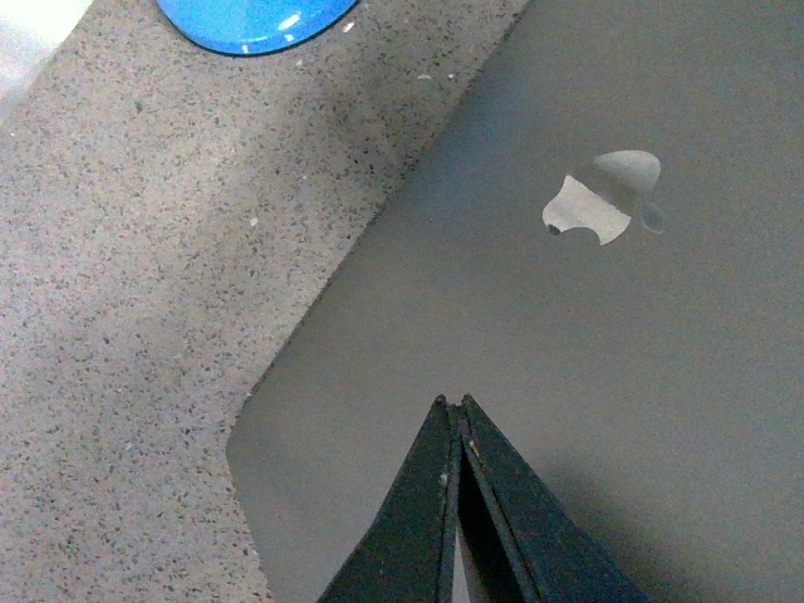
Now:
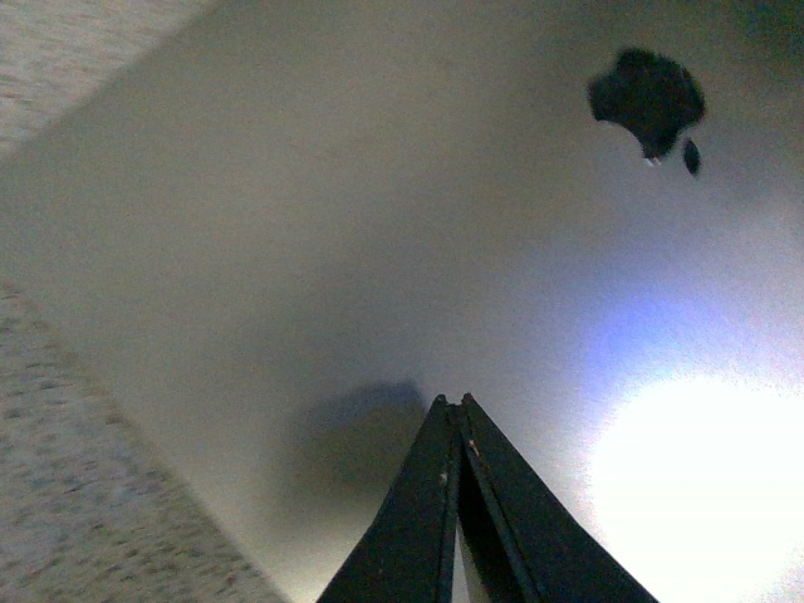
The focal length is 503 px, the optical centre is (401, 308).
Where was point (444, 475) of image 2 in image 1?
on the gripper
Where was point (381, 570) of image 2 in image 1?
on the gripper
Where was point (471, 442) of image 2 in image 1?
on the gripper
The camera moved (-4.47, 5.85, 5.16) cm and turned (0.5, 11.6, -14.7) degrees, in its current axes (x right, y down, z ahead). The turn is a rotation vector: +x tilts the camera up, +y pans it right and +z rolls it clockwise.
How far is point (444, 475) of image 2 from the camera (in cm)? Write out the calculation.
Same point in image 1: it moves with the camera, so can't triangulate
Depth ≈ 7.4 cm
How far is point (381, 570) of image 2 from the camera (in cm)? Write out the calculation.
Same point in image 1: it moves with the camera, so can't triangulate
Depth ≈ 5.9 cm
